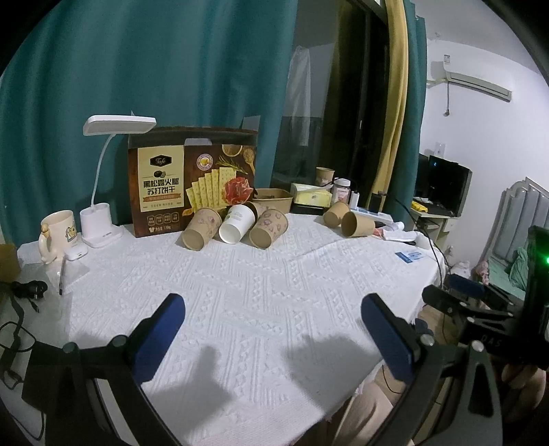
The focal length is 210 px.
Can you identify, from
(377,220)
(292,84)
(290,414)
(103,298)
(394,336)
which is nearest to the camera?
(394,336)

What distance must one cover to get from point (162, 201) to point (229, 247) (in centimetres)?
19.6

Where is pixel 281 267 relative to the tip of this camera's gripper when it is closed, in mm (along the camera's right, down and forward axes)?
(20, 32, 283)

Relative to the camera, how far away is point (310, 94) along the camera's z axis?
4.262ft

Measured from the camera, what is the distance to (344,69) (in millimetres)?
1038

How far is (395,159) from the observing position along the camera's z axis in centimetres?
102.8

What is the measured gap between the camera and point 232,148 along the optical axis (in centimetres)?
49.1

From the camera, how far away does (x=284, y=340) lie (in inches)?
10.11

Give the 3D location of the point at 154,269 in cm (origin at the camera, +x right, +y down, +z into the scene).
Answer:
(-22.0, 6.6, 34.9)

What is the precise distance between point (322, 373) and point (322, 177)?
700 millimetres

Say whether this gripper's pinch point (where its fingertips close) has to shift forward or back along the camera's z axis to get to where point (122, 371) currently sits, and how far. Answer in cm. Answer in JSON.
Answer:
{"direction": "back", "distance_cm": 8.2}

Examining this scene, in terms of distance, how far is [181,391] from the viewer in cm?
16.4

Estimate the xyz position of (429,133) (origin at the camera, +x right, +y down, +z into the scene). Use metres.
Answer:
(1.613, -1.030, 1.523)

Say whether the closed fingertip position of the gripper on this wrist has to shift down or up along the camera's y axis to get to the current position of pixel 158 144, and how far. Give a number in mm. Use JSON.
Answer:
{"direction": "up", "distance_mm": 231}

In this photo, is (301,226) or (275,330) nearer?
(275,330)

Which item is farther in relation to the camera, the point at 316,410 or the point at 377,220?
the point at 377,220

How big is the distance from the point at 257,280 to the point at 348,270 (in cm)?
19.7

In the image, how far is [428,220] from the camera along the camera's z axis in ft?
3.962

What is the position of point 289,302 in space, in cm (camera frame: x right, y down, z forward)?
(2.9, 11.1, 32.7)

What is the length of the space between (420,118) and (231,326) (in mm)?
1375

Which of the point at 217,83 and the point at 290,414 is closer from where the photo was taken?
the point at 290,414

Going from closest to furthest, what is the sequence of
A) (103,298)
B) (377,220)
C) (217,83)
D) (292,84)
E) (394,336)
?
(394,336)
(103,298)
(217,83)
(377,220)
(292,84)

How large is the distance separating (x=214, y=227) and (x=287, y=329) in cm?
27.4

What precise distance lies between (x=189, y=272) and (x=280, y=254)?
199 millimetres

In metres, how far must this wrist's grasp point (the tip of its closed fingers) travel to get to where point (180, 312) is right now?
0.058

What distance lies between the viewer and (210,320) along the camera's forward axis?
0.271 metres

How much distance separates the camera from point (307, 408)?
0.167 meters
